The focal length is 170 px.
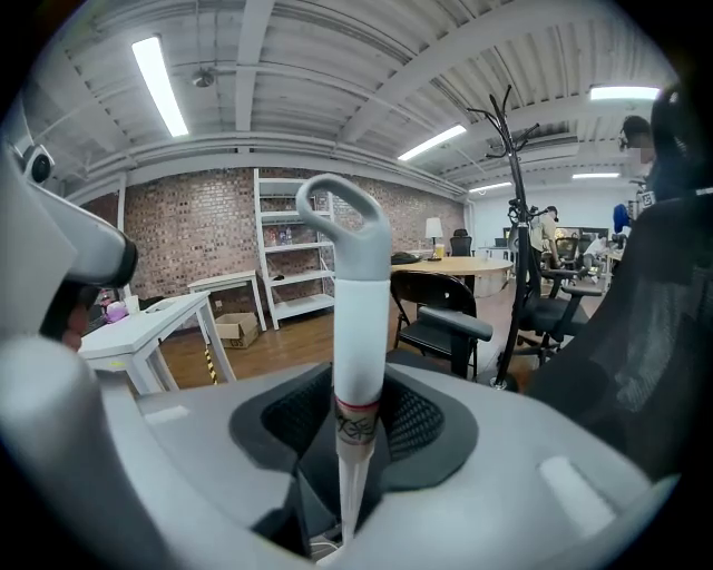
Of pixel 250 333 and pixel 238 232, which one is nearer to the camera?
pixel 250 333

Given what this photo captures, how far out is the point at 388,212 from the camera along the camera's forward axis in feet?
11.001

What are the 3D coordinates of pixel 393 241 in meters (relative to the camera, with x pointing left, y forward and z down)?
(-0.873, 3.486, -0.844)

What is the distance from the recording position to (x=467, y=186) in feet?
14.174

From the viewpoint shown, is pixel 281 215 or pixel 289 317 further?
pixel 289 317

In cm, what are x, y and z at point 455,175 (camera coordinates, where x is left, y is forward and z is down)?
(-281.2, 376.5, -289.9)

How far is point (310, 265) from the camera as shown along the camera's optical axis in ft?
8.746

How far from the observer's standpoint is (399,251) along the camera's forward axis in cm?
358.5

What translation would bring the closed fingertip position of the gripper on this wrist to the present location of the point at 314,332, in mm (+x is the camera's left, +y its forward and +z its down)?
(425, 1713, 534)

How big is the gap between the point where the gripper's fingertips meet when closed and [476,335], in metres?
0.464

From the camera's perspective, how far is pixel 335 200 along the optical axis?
2770 mm

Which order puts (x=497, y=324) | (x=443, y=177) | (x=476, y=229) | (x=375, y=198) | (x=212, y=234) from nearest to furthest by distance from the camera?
(x=497, y=324)
(x=212, y=234)
(x=375, y=198)
(x=443, y=177)
(x=476, y=229)

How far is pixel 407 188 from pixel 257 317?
4061 mm

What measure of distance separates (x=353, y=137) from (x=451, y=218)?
394.1 cm

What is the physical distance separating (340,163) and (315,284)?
87.56 inches

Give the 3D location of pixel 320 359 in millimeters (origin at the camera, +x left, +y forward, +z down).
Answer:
(279, 1343, 674)

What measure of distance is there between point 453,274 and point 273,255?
2322 millimetres

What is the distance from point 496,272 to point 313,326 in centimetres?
184.3

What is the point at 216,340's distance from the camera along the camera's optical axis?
88.5 centimetres

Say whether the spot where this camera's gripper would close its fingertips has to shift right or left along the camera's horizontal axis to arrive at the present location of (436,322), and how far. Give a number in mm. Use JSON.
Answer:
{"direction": "right", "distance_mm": 273}

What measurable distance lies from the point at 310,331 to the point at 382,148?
3528mm

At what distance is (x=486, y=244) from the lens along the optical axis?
431.7 centimetres

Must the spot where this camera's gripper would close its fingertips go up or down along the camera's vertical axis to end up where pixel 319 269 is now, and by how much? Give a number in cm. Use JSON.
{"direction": "up", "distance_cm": 22.5}

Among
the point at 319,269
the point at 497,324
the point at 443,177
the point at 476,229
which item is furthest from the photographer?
the point at 476,229

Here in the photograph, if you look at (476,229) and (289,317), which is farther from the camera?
(476,229)

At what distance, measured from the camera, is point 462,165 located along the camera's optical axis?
10.628ft

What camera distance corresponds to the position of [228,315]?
1.693 metres
